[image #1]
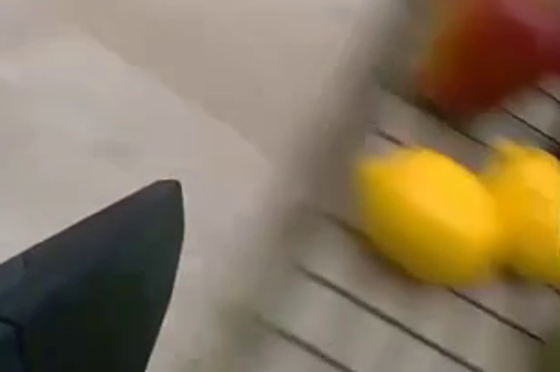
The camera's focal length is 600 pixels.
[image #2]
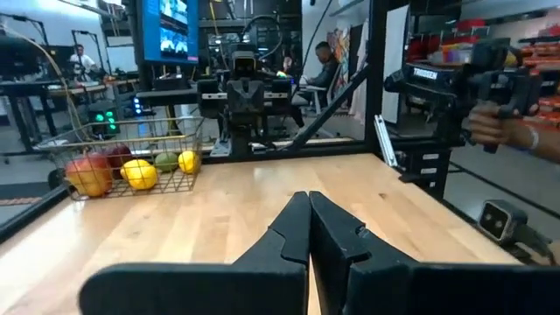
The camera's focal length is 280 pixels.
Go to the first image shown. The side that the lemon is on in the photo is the right.
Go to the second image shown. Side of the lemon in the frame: left.
